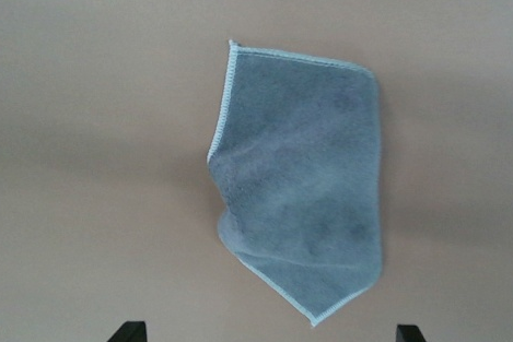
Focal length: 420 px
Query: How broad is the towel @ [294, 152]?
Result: 129 mm
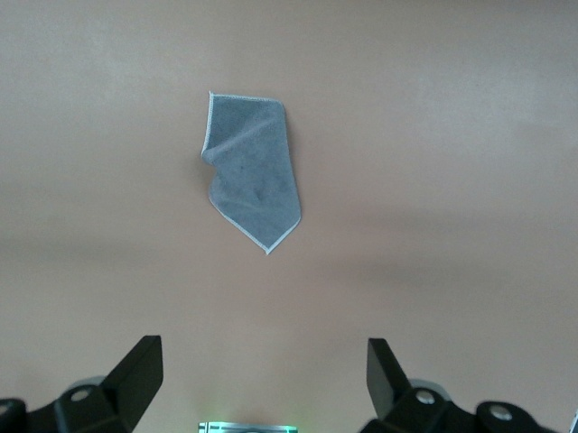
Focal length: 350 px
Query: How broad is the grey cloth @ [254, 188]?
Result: 121 mm
